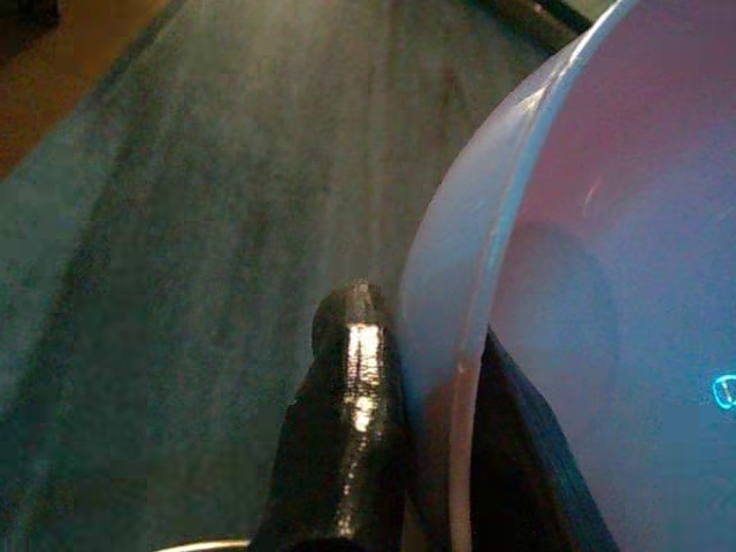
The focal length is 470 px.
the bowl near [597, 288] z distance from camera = 13.6 cm.
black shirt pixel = Not in frame.
